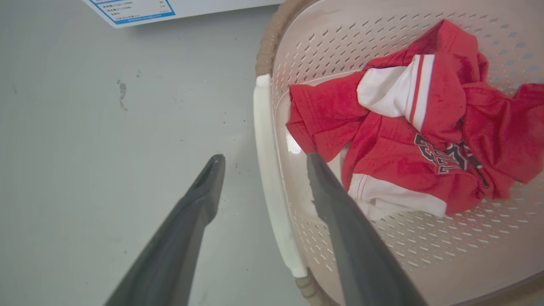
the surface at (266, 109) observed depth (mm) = 147
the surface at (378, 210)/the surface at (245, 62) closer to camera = surface at (378, 210)
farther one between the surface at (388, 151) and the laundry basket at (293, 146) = laundry basket at (293, 146)
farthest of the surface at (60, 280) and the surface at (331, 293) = surface at (60, 280)
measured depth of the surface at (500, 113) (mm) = 217
